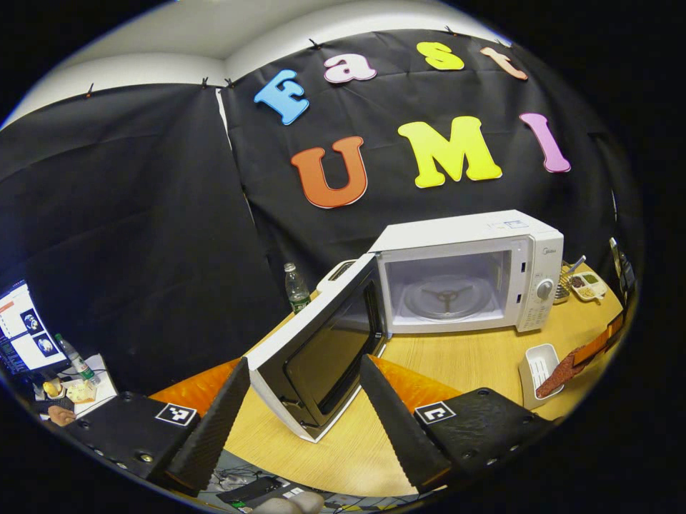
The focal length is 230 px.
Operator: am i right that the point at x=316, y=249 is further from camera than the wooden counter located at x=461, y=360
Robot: yep
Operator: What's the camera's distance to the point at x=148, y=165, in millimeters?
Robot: 557
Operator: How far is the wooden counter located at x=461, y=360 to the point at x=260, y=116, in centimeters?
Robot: 117.6
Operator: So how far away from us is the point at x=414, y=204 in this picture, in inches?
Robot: 30.8
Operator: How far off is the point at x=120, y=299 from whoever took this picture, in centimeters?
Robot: 50.5
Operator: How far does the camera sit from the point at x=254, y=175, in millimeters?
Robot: 838
